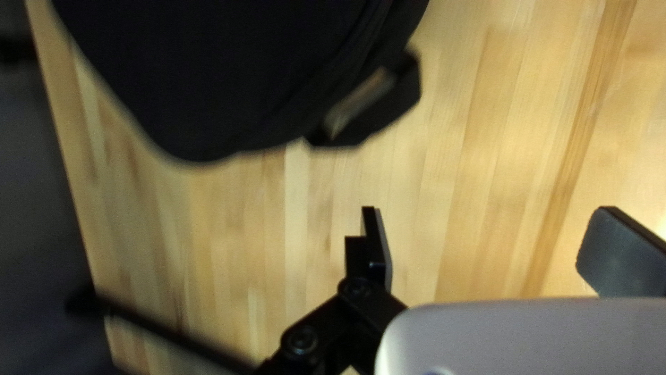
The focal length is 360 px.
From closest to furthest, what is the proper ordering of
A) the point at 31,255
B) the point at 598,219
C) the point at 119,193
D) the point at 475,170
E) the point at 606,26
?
the point at 598,219 → the point at 606,26 → the point at 475,170 → the point at 119,193 → the point at 31,255

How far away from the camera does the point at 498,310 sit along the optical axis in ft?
0.256

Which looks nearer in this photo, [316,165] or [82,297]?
[316,165]

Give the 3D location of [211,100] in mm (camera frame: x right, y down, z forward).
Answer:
(-86, -67, 262)

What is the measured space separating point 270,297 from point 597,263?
371 millimetres

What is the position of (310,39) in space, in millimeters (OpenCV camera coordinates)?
(-12, -95, 222)

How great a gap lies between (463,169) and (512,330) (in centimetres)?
24.8

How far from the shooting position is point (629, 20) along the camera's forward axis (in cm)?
23.4

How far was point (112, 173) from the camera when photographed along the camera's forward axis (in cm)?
50.0

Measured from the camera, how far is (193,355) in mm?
535

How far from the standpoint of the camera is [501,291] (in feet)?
1.067

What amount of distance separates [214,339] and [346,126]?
1.264 ft

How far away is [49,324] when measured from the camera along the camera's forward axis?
77.7cm

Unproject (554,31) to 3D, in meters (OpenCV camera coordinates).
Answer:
(0.155, -0.113, 0.251)

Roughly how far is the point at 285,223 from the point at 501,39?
10.40 inches

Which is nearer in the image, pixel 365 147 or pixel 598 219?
pixel 598 219

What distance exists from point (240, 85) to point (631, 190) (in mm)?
287

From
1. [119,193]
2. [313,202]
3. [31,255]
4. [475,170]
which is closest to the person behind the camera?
[475,170]

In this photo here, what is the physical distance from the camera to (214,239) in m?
0.459

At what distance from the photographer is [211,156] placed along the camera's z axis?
0.284 m

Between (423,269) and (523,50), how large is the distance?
20.3 centimetres

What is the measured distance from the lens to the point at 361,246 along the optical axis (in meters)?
0.130

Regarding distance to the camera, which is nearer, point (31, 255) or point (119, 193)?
point (119, 193)
